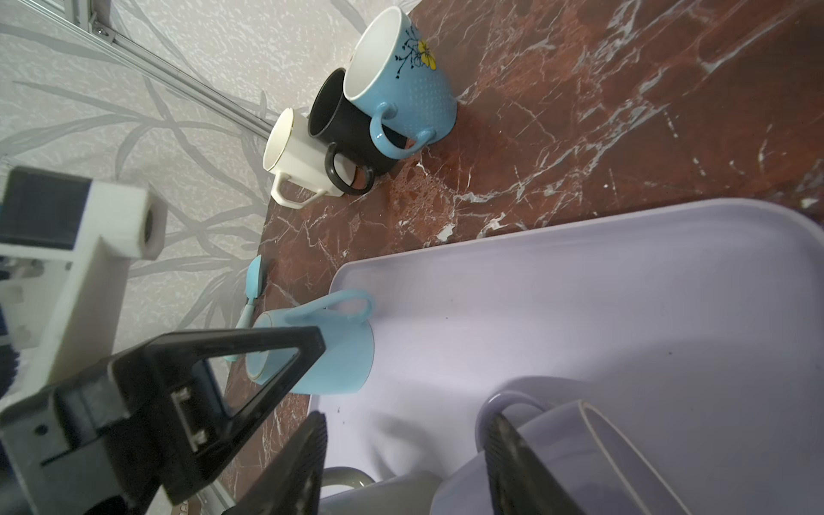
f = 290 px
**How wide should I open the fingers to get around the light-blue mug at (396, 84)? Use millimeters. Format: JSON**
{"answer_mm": 81}

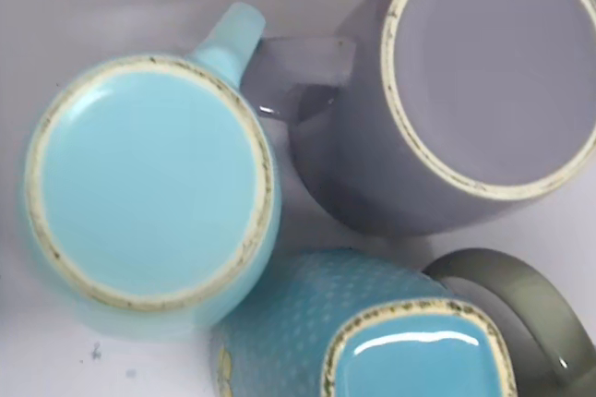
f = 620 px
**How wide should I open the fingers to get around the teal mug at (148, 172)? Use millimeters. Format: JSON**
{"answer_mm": 58}

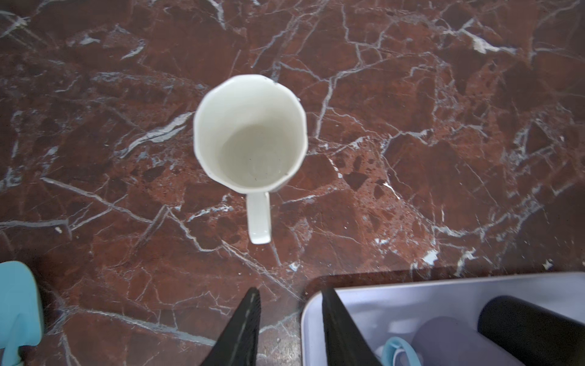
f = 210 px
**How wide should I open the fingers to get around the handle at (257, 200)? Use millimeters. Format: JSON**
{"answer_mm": 17}

